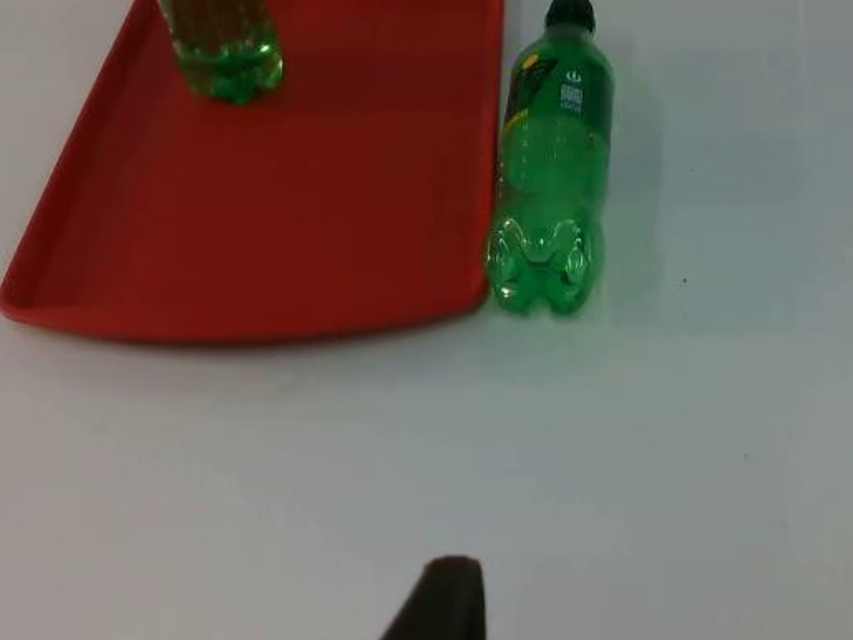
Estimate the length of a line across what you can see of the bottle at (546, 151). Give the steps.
Real size ≈ 5.6 cm
Opposite edges: (501, 149), (607, 156)
Apparent size = √((607 - 501)² + (156 - 149)²) = 106 px
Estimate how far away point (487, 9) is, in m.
0.698
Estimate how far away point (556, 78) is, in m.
0.546
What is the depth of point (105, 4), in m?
0.732
